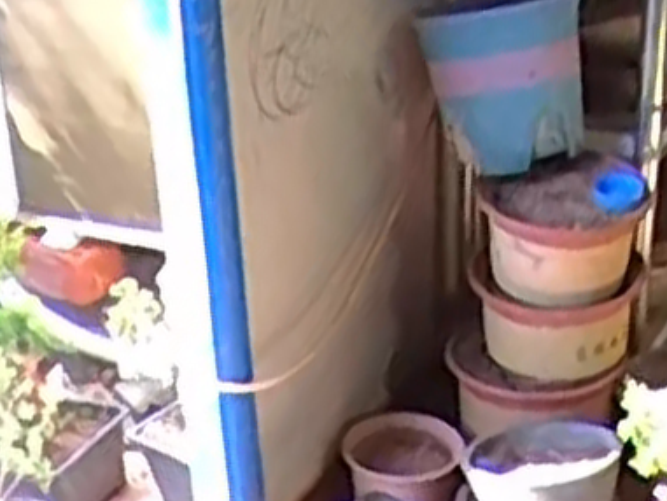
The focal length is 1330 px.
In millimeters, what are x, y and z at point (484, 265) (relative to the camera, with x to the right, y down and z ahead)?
(188, 19, 1652)

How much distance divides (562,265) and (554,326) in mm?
109

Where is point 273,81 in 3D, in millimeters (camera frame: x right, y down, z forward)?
(-64, -184, 1458)

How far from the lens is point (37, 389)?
1.686m

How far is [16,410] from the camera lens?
5.546ft

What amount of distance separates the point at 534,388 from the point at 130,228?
85.0cm

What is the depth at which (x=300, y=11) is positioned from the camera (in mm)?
1461

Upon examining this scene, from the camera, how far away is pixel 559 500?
1444 mm

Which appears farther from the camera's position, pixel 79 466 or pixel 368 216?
pixel 79 466

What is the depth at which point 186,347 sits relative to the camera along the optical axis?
149.0 centimetres

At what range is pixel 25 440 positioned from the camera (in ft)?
5.316

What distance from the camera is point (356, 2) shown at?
154.5cm

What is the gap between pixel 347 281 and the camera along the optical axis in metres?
1.591

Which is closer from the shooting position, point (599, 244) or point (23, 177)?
point (599, 244)

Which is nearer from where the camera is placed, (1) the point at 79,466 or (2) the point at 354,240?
(2) the point at 354,240

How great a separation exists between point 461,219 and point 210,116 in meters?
0.467

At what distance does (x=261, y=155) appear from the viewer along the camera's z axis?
142.0 centimetres

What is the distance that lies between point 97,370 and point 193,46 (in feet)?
3.220

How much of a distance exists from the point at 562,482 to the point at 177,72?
60.6 cm

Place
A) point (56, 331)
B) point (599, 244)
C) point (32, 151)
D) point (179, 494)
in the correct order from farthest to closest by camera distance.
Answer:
1. point (32, 151)
2. point (56, 331)
3. point (179, 494)
4. point (599, 244)

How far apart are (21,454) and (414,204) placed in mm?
566

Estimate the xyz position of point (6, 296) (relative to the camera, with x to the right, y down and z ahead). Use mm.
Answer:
(-512, 73, 2132)

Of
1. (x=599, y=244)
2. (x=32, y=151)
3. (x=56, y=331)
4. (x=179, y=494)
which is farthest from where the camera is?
(x=32, y=151)
